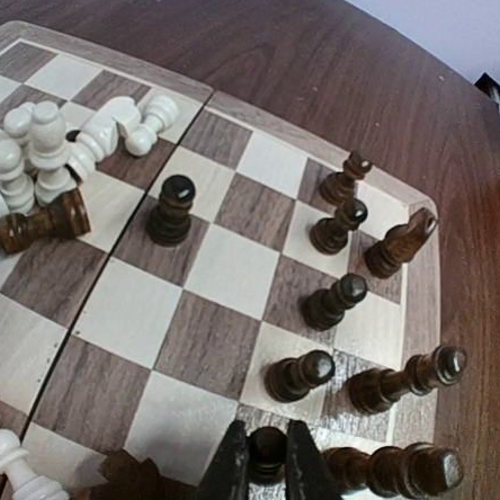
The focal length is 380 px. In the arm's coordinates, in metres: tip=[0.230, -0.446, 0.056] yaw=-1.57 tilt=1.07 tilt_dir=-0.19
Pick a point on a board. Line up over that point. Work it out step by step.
Board: pixel (221, 269)
Going straight down, the gripper lands at: (269, 437)
Offset right in the picture ≈ -0.013 m
Offset up in the picture ≈ 0.060 m
Picture right, in the arm's axes = (cos(yaw), sin(yaw)) = (cos(-1.57), sin(-1.57)) = (0.001, -1.000)
Picture up, in the arm's axes = (-sin(yaw), cos(yaw)) = (1.000, 0.001)
Move = offset right * picture right + offset up * picture up = -0.013 * (0.001, -1.000) + 0.060 * (1.000, 0.001) = (0.060, 0.013) m
New position = tip + move = (0.230, -0.446) + (0.060, 0.013) = (0.290, -0.433) m
Length of the move = sqrt(0.060^2 + 0.013^2) = 0.061 m
Lined up before the move (within 0.02 m)? 0.061 >= 0.02, so no
